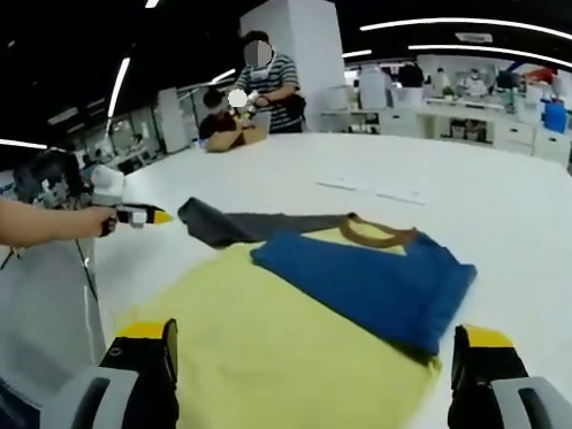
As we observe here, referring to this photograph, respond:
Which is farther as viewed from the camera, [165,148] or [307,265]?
[165,148]

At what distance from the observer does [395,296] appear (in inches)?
9.50

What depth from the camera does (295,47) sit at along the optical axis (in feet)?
8.614

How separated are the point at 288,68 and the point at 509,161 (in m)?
1.512

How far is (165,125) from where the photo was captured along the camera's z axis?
496.9 cm

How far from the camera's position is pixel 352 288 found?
27.0 centimetres

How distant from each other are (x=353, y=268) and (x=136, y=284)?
0.363 metres

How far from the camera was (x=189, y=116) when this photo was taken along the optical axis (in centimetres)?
529.0

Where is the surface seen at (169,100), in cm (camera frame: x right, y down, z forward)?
(-282.8, -266.0, 487.6)

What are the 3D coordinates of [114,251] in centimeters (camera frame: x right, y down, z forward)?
(-42.6, 9.0, 49.0)

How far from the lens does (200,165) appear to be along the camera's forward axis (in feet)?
3.684

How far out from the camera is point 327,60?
2.988 meters

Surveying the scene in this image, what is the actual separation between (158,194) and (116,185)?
1.510ft

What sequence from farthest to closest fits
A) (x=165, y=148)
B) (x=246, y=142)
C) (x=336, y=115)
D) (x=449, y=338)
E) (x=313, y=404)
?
(x=165, y=148), (x=336, y=115), (x=246, y=142), (x=449, y=338), (x=313, y=404)

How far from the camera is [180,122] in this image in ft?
16.997

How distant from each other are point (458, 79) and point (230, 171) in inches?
231.04

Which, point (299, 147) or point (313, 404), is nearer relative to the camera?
point (313, 404)

